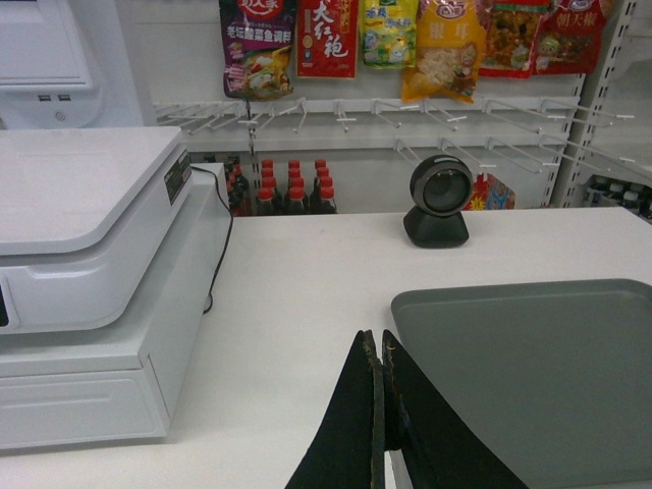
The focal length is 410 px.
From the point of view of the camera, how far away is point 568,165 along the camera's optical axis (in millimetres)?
1207

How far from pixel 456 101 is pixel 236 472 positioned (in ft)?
3.310

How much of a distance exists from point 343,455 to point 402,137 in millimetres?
1119

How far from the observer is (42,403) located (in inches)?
11.94

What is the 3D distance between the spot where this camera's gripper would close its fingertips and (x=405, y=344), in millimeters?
362

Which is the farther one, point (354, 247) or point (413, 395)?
point (354, 247)

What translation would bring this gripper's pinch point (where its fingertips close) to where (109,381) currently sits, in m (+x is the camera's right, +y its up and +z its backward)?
(-0.171, -0.070, -0.197)

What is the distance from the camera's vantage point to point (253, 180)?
1128 millimetres

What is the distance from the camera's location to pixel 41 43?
0.478m

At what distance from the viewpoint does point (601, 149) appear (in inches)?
44.72

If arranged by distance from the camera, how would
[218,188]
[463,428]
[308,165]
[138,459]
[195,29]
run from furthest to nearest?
[308,165]
[195,29]
[218,188]
[138,459]
[463,428]

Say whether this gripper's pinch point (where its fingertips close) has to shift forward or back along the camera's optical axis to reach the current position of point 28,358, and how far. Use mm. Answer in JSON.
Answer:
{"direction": "forward", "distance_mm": 184}

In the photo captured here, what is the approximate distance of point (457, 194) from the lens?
60.9 cm

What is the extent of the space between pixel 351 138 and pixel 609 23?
0.703 m

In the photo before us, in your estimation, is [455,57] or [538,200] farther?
[538,200]

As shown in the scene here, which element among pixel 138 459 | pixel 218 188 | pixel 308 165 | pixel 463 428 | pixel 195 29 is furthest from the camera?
pixel 308 165

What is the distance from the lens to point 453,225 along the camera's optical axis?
0.625 metres

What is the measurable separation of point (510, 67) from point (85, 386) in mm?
1105

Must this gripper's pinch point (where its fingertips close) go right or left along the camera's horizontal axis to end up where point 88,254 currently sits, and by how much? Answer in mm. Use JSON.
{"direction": "left", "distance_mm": 172}

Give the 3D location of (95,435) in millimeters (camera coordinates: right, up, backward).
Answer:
(-189, -144, -324)

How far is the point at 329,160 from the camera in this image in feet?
3.723

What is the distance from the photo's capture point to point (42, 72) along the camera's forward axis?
491mm

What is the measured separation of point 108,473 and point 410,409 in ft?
1.132

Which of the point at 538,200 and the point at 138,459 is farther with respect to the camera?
the point at 538,200

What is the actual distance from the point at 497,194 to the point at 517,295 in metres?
0.544

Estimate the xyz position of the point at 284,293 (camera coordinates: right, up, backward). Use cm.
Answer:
(-6.4, -5.2, -53.1)

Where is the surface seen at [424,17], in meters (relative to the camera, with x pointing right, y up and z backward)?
(0.205, 0.542, -0.941)
